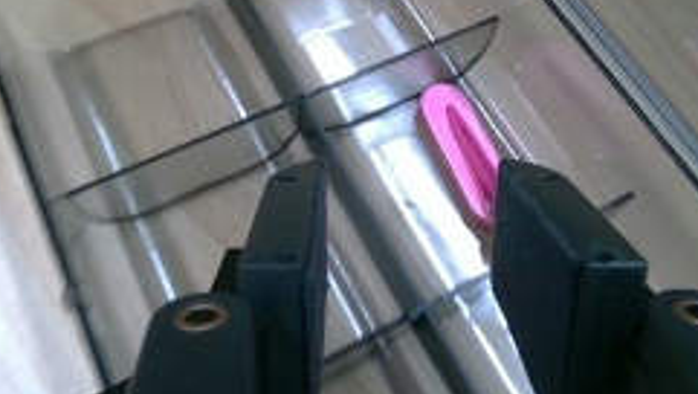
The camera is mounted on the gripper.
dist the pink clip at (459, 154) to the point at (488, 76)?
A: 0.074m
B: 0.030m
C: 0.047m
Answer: B
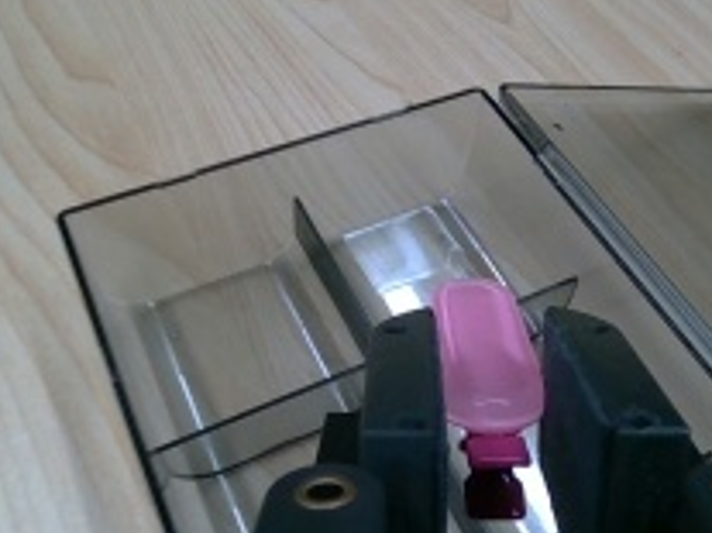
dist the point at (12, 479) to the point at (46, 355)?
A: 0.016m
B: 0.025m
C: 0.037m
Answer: C
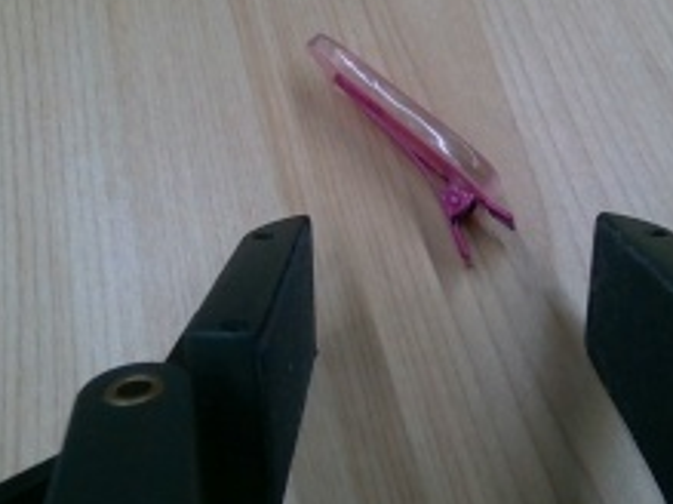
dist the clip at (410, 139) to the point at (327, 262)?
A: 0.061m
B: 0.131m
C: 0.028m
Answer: C
